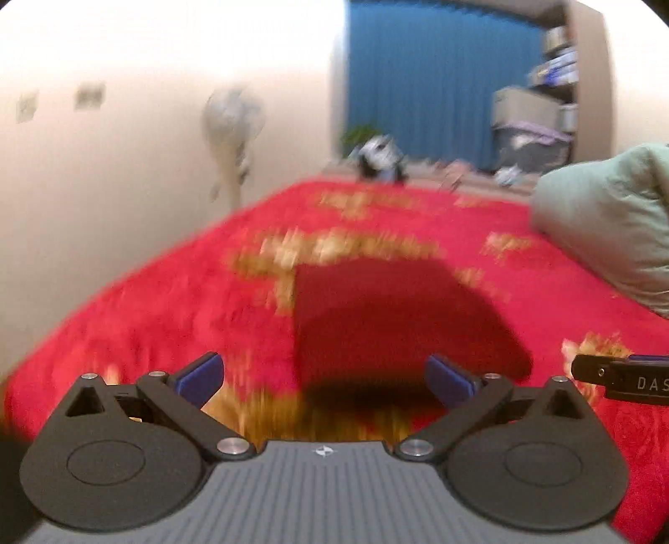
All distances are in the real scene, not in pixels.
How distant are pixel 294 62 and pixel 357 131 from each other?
0.763 m

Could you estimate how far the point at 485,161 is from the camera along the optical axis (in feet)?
7.824

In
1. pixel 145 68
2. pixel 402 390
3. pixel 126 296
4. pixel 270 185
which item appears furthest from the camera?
pixel 270 185

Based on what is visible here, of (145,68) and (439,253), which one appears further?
(145,68)

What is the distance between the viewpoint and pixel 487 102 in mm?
2151

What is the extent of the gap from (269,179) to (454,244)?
5.780 feet

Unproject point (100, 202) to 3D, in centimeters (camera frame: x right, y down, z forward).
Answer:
(-110.0, -38.0, 119.7)

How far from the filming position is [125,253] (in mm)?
1427

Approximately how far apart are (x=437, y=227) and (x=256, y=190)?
66.36 inches

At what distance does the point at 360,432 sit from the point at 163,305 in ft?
1.296

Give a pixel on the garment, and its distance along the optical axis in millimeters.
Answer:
(389, 322), 330 millimeters

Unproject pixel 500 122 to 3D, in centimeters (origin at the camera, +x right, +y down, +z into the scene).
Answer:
(145.4, -131.7, 206.5)

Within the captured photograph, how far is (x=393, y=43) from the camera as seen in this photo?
215.2 cm

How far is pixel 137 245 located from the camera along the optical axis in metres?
1.510

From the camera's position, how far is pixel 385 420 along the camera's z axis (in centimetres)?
30.5

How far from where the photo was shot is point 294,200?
4.062ft

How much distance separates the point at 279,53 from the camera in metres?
1.821
